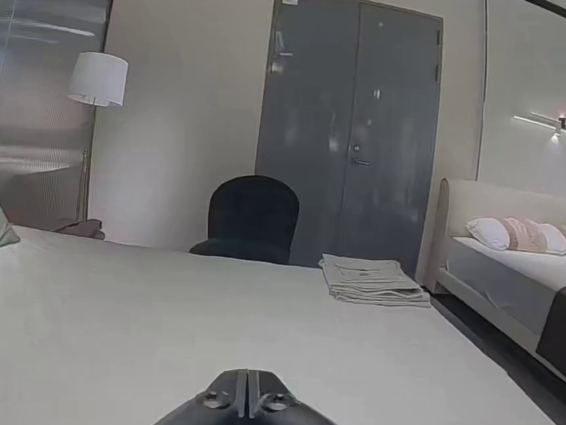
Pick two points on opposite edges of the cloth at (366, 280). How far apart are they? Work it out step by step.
Real span ≈ 29.8 cm
Endpoints: (324, 276), (419, 285)
Span in pixels = √((419 − 324)² + (285 − 276)²) = 95 px
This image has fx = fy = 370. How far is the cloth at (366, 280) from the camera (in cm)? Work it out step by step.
Depth = focal length × real span / span in pixels = 370 × 29.8 / 95 = 116.1 cm
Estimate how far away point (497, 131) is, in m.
2.73
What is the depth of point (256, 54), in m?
2.74
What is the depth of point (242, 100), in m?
2.78
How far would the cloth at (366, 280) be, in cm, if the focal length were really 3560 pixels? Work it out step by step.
Depth = focal length × real span / span in pixels = 3560 × 29.8 / 95 = 1116.7 cm
